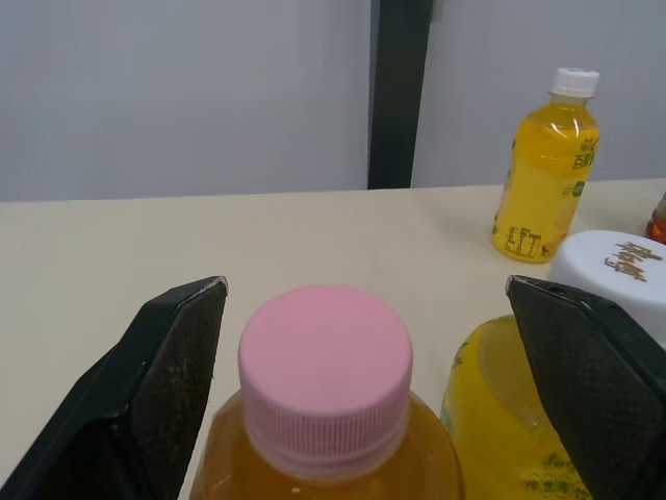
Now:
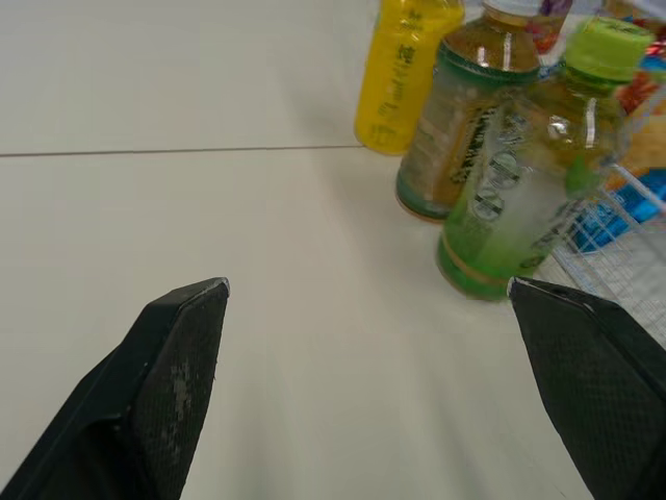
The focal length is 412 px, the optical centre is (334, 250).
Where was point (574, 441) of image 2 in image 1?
on the gripper
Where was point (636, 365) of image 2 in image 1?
on the gripper
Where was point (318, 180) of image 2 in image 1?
out of view
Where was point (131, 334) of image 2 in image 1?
on the gripper
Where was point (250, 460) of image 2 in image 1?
out of view
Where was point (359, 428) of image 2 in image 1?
out of view
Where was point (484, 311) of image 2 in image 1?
out of view
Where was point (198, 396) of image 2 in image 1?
on the gripper
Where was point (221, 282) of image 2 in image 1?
on the gripper
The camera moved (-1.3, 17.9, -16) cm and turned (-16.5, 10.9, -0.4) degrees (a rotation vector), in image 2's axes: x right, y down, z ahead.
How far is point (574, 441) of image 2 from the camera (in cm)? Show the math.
Same point in image 1: it moves with the camera, so can't triangulate
Estimated depth ≈ 7.6 cm
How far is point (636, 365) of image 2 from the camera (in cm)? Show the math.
Same point in image 1: it moves with the camera, so can't triangulate
Estimated depth ≈ 6.2 cm
